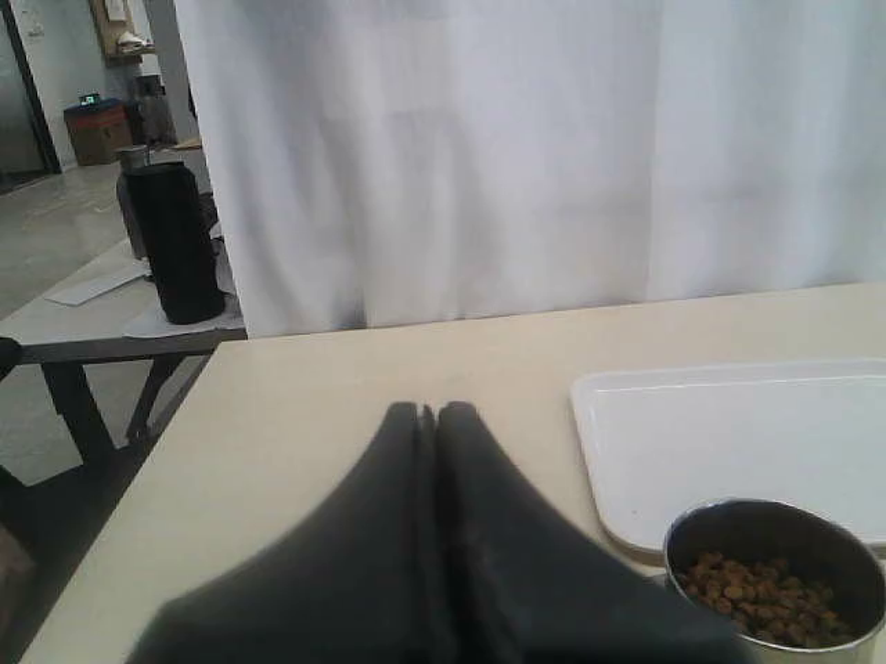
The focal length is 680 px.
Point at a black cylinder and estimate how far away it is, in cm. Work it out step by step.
Pixel: (176, 242)
Opposite edges: (151, 164), (198, 322)
Apparent size = sqrt((198 - 151)**2 + (322 - 164)**2) = 165 px
Actual size ~ 20.2 cm
Distance from the camera = focal length * actual size / apparent size = 680 * 20.2 / 165 = 83.2 cm
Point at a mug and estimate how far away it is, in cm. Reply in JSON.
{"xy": [774, 531], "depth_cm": 35.2}
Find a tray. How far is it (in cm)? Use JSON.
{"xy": [733, 437], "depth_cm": 51.7}
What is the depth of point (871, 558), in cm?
30.7
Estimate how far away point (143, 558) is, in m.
0.47
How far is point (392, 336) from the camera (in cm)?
74.7
